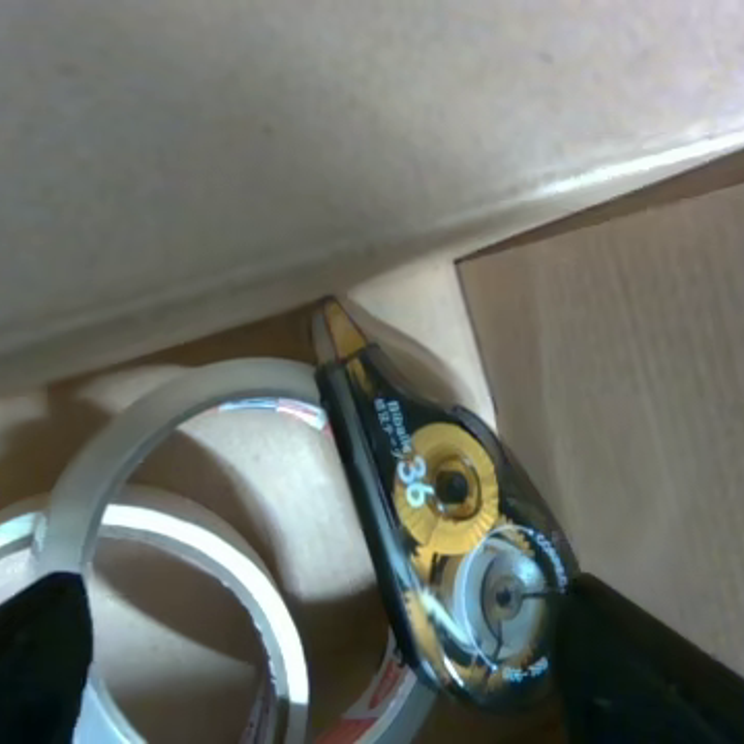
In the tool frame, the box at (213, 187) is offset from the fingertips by 0.4 inches left, 2.3 inches up and 0.0 inches back.
